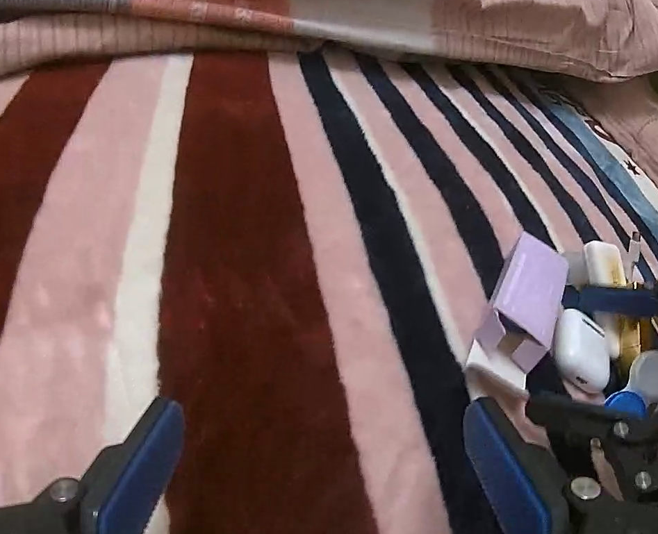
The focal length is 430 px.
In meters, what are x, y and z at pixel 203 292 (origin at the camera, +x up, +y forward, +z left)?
(-0.011, 0.188, 0.057)

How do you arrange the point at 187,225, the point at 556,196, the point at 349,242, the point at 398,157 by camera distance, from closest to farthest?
the point at 187,225 → the point at 349,242 → the point at 398,157 → the point at 556,196

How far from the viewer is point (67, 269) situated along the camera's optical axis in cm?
17.4

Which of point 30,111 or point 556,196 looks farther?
point 556,196

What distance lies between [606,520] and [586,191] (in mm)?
410

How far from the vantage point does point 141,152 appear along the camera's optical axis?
0.796ft

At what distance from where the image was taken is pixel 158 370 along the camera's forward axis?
0.516 feet

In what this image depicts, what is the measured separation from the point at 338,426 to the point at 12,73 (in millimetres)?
389

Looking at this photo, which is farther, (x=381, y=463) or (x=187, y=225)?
(x=187, y=225)

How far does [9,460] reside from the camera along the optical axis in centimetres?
11.3

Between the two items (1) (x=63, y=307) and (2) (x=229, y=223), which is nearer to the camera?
(1) (x=63, y=307)

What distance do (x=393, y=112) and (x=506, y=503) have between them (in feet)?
1.153

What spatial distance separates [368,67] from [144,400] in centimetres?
41.7

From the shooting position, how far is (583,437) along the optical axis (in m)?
0.150

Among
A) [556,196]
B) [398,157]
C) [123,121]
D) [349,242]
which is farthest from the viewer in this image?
[556,196]

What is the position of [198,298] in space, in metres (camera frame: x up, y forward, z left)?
(-0.014, 0.185, 0.059)

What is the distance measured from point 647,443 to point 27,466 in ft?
0.783

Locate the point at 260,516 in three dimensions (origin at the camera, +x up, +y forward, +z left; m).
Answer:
(-0.087, 0.130, 0.024)

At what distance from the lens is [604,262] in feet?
0.820

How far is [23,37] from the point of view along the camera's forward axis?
261mm

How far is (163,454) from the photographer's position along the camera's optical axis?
0.094 metres

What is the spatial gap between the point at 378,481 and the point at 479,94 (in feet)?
1.558

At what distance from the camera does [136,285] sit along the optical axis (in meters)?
0.181
